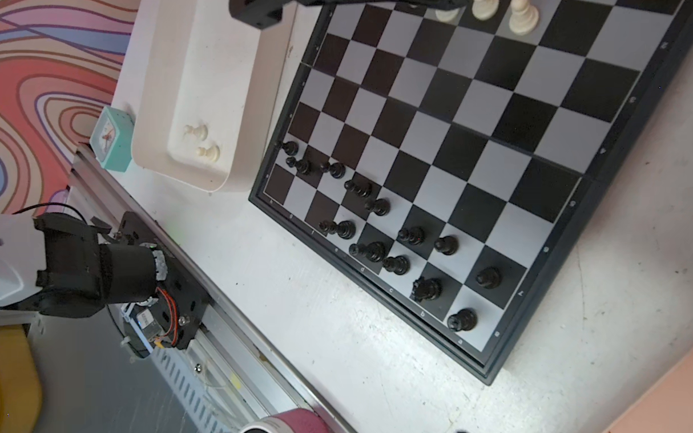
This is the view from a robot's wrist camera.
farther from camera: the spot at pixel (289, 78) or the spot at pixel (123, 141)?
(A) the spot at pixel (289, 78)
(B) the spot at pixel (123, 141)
B
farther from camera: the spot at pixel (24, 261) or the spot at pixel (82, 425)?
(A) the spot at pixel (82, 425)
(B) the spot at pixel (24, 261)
A
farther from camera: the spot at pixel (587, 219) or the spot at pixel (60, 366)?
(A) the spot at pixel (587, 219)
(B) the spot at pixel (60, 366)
B
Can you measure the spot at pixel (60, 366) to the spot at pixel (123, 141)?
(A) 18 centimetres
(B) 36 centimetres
B
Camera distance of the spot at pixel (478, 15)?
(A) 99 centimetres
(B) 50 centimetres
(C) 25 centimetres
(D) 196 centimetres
C
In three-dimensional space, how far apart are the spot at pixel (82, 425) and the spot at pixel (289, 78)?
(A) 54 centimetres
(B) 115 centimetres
A
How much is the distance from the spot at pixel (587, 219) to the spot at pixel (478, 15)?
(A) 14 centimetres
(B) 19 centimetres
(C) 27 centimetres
A
